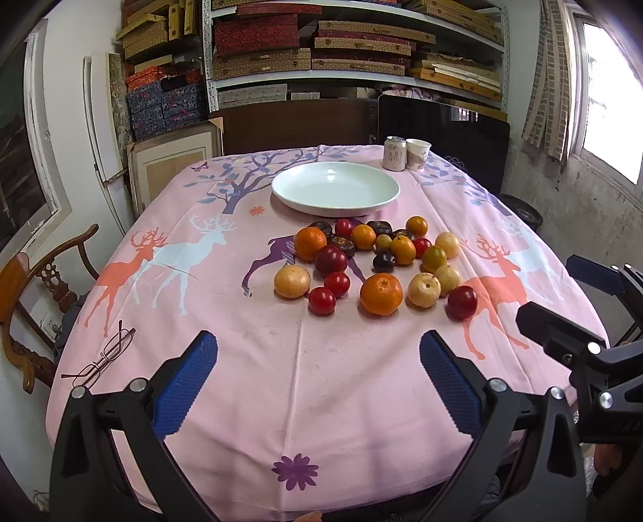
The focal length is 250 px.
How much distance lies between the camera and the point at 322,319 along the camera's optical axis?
271 millimetres

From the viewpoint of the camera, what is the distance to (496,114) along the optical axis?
1088 millimetres

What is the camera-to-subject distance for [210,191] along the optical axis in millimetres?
539

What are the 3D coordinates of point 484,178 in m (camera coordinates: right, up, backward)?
(1.117, 0.577, -1.308)

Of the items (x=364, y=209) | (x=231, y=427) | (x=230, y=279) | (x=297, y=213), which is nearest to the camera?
(x=231, y=427)

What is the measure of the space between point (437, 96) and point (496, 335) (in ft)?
5.335

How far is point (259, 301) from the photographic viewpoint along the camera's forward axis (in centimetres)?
29.1

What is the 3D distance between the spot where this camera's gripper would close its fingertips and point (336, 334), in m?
0.132

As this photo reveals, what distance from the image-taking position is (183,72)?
1100 millimetres

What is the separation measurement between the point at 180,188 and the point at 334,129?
978 mm

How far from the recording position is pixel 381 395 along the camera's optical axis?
20.1 cm

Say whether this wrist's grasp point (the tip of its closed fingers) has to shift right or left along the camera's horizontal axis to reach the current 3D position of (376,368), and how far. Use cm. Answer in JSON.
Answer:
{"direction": "right", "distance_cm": 5.8}

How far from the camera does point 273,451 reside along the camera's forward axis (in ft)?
0.535

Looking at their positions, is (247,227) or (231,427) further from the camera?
(247,227)

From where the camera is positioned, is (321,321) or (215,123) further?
(215,123)

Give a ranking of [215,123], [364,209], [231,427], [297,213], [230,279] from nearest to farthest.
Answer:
1. [231,427]
2. [230,279]
3. [364,209]
4. [297,213]
5. [215,123]

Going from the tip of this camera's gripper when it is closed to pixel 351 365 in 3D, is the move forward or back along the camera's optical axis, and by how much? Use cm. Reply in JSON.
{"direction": "forward", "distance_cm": 9.7}

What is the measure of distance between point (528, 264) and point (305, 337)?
15.84 inches

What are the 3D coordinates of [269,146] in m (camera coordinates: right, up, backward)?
(-0.270, 0.656, -1.249)

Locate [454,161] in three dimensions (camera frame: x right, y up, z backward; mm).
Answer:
(842, 635, -1261)

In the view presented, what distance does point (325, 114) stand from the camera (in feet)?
3.864

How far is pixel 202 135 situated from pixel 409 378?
143.0cm

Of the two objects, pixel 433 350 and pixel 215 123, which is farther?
pixel 215 123

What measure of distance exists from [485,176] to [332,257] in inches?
62.94

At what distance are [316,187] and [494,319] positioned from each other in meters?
0.423

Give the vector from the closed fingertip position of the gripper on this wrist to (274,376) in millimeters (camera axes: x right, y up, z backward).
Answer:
(-42, -73, -89)

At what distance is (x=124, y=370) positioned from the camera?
20.5cm
